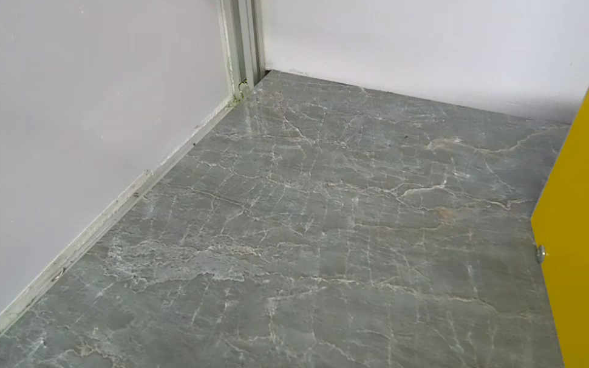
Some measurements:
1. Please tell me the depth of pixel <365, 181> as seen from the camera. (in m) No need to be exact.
0.32 m.
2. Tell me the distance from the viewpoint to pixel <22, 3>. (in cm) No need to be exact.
27 cm.
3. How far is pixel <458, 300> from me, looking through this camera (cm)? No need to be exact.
24 cm.
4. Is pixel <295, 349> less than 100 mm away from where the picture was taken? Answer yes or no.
No.
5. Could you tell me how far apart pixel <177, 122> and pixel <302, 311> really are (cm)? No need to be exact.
26 cm.
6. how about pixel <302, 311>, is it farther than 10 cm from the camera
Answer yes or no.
Yes.
